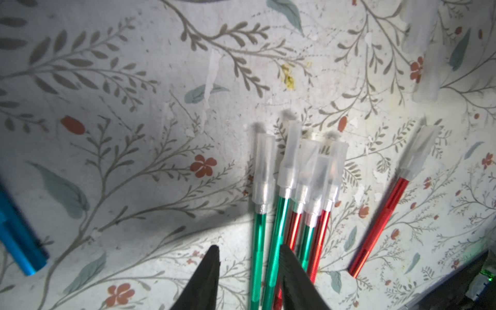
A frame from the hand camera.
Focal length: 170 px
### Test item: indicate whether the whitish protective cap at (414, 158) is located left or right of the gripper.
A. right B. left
A. right

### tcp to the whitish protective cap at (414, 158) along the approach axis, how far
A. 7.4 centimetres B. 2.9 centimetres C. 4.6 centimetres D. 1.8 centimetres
A. 7.4 centimetres

